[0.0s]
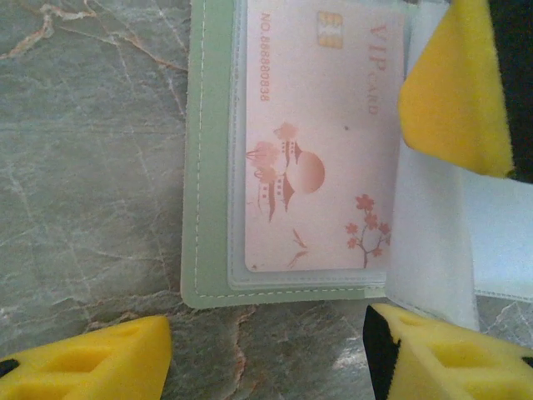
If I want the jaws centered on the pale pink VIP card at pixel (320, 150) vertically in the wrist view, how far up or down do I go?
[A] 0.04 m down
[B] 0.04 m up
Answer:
[B]
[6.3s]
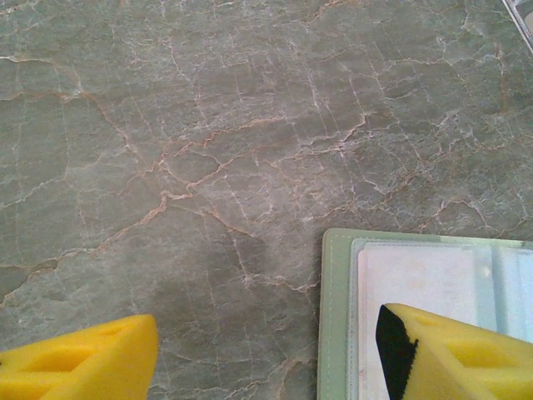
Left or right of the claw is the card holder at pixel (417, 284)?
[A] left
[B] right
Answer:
[B]
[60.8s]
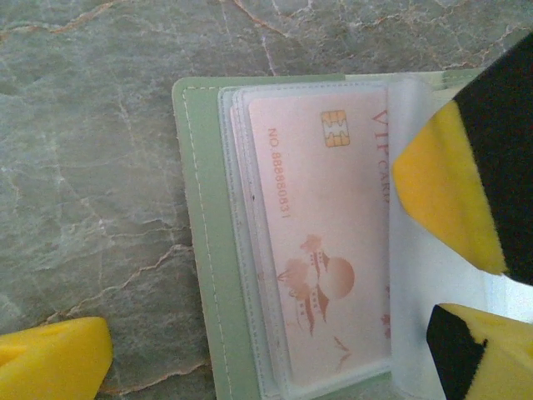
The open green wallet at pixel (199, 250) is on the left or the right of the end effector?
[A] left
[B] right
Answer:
[A]
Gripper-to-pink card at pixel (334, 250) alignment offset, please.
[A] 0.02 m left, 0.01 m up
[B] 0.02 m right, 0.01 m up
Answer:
[B]
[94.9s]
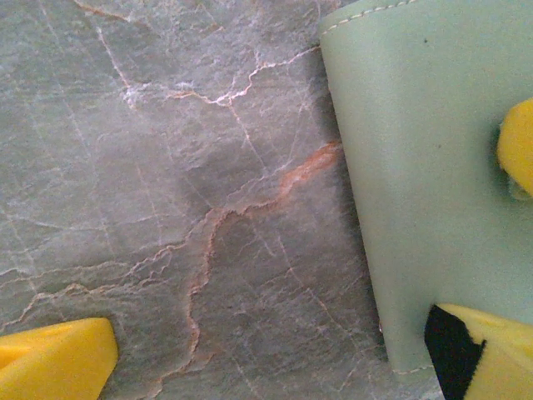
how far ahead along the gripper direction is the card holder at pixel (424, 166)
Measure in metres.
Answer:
0.01 m
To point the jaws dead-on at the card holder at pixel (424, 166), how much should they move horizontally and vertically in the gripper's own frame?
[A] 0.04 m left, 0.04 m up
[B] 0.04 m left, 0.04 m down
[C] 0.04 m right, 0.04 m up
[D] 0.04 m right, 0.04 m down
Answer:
[C]
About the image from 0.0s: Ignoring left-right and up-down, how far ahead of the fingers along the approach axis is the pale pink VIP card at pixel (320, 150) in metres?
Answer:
0.03 m
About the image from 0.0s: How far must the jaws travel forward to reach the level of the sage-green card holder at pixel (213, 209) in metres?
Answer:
0.02 m
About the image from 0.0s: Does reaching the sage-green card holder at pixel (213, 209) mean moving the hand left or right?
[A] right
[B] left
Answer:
[B]
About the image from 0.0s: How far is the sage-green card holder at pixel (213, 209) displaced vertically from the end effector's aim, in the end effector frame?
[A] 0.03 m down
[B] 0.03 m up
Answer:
[B]
